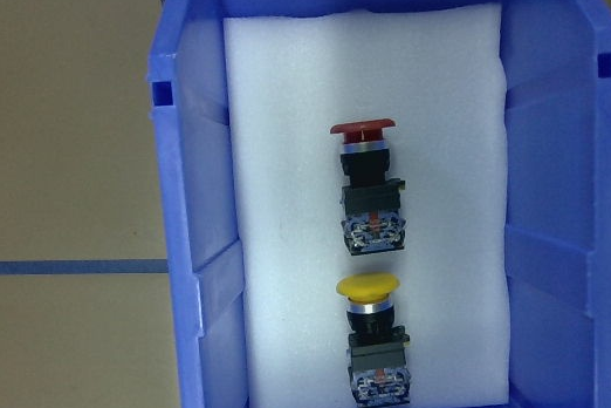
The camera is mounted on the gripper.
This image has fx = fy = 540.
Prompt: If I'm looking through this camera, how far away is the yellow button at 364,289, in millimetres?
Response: Roughly 328 millimetres

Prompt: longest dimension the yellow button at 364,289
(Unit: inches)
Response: Roughly 1.4 inches

